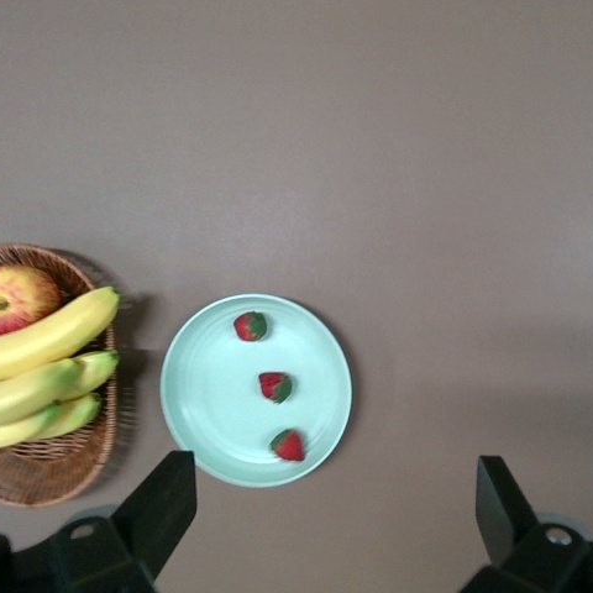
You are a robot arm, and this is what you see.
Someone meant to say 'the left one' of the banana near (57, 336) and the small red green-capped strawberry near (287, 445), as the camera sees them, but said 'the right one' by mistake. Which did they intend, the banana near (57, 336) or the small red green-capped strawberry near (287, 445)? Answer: the banana
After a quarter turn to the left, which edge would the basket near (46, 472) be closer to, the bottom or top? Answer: bottom
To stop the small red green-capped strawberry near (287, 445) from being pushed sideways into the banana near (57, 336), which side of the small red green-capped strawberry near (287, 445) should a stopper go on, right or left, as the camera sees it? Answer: left
